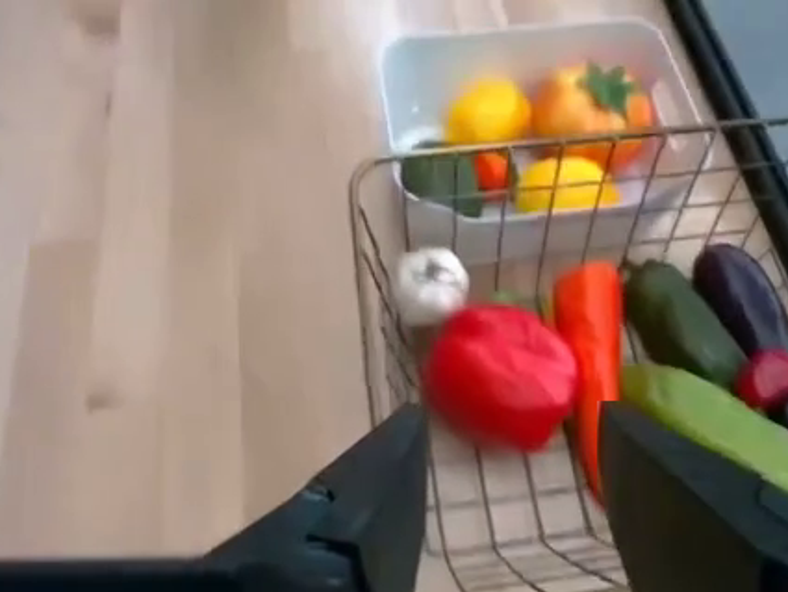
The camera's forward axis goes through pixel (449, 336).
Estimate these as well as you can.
Prompt: What are the camera-frame x, y, z coordinates of the red pepper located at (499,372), in millimetres? The axes are x forward, y left, z up.
Response: 311, -28, -19

Prompt: in camera coordinates (x forward, y left, z up), what is the position of the purple eggplant? use millimetres.
Response: 377, -180, 34

Prompt: Using a camera-centered coordinate system with x forward, y left, z up, where is the carrot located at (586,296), in millimetres?
Response: 356, -83, 23

